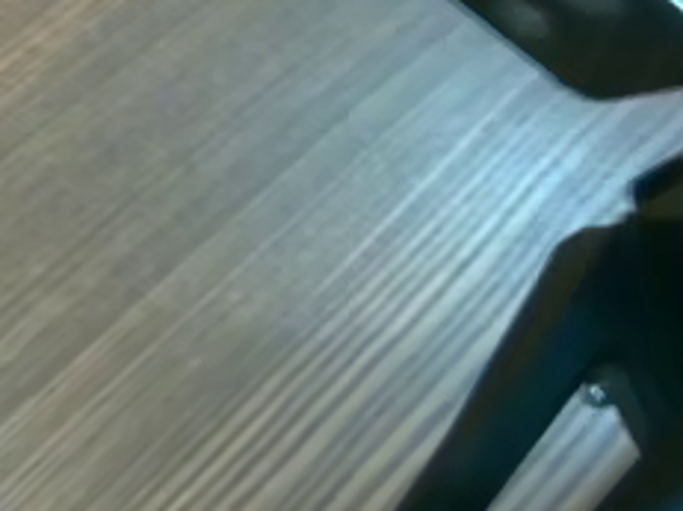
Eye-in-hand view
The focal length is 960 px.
The distance from the camera to point 297,358 is 31.3 centimetres.
Point 146,406 and point 238,48 are 13.1 centimetres apart.
The estimated distance from point 300,474 to point 291,296 is 5.8 centimetres.
As the crow flies, point 297,358 to point 273,500 is 4.6 centimetres.
Looking through the camera, point 291,296 is about 31.9 centimetres away.
Relative to the camera, point 146,406 sits at a depth of 29.3 centimetres.
